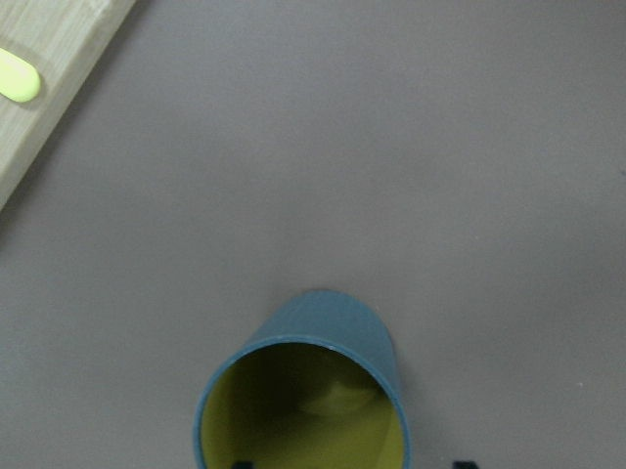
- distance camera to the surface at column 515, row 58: 23 cm
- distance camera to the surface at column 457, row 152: 24 cm
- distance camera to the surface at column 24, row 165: 27 cm
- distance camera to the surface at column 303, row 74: 25 cm
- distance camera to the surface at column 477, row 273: 25 cm
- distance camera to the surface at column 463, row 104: 24 cm
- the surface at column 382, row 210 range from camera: 25 cm
